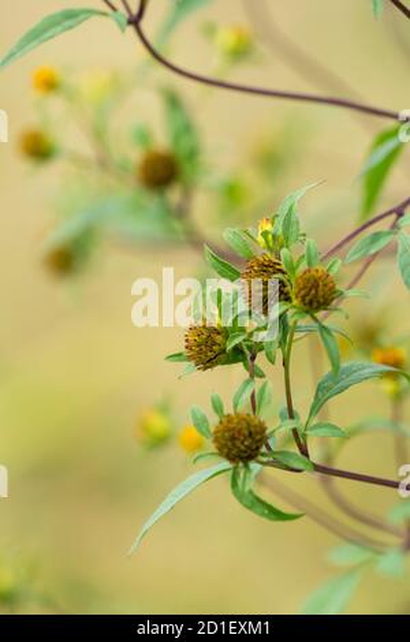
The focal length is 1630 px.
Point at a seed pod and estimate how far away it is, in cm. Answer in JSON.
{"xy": [264, 283], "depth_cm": 38.2}
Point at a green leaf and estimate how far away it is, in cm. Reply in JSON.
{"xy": [179, 496], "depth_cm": 38.3}
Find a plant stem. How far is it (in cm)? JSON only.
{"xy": [290, 391], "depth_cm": 38.0}
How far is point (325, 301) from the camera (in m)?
0.38
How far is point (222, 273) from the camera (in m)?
0.39
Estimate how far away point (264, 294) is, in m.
0.38
